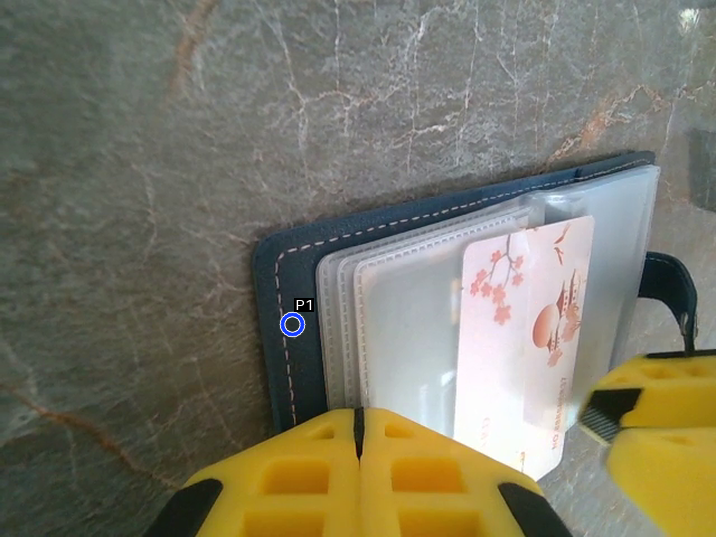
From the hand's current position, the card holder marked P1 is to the left.
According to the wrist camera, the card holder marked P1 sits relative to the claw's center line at 3 centimeters up.
